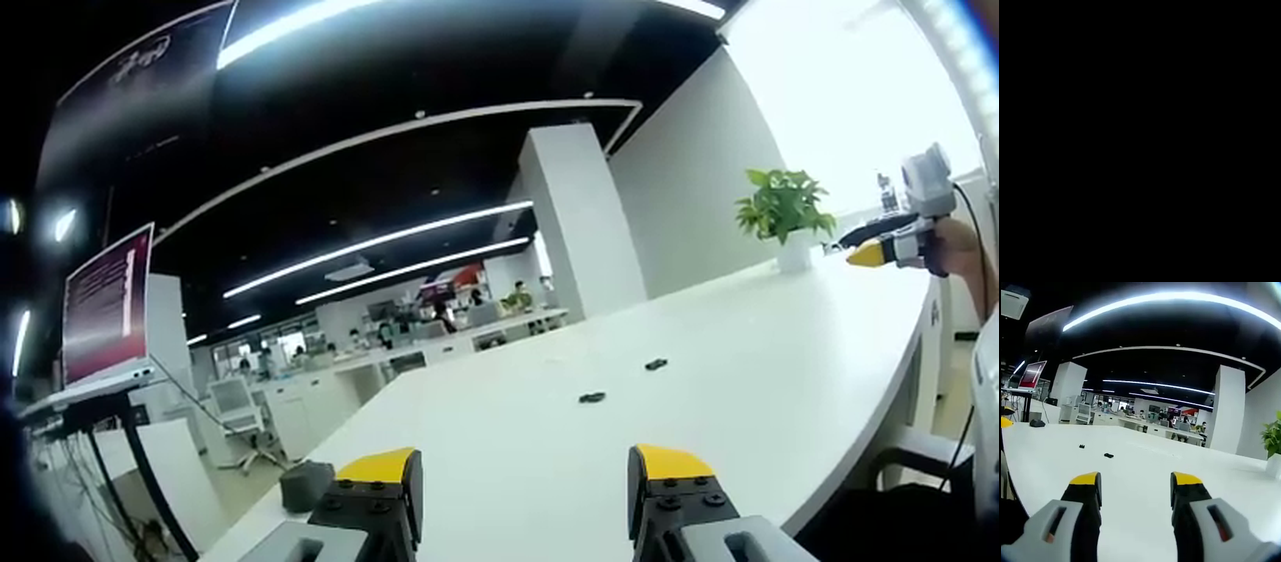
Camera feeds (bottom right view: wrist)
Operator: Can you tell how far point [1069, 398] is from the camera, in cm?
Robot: About 400.2 cm.
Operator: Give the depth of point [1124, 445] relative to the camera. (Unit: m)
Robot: About 0.598 m.
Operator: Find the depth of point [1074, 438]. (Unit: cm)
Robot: About 51.6 cm.
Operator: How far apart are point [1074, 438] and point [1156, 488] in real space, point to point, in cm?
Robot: About 43.9 cm.
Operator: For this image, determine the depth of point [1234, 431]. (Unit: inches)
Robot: About 86.4 in.
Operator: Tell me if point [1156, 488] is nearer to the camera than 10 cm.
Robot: Nope.
